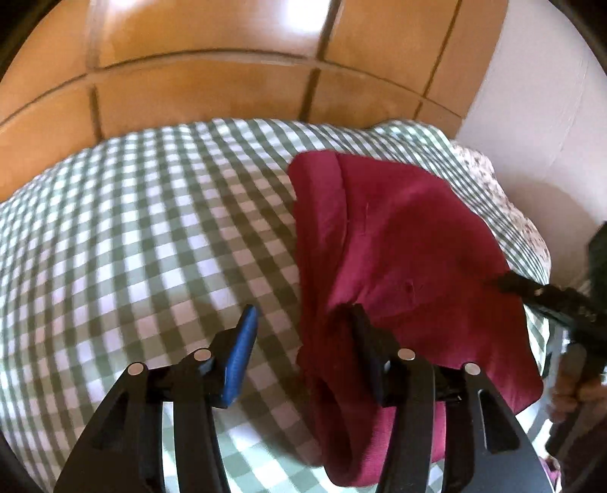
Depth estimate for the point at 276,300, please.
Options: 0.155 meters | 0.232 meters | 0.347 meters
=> 0.155 meters
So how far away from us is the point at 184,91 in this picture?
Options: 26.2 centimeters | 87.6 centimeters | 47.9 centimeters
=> 26.2 centimeters
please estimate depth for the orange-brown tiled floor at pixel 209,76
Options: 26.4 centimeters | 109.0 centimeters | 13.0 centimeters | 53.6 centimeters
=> 26.4 centimeters
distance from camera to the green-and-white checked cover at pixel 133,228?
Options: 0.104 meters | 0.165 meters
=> 0.165 meters
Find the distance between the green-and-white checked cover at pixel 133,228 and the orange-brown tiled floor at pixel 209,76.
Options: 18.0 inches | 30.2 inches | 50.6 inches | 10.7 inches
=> 10.7 inches
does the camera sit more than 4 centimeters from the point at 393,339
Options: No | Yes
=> Yes
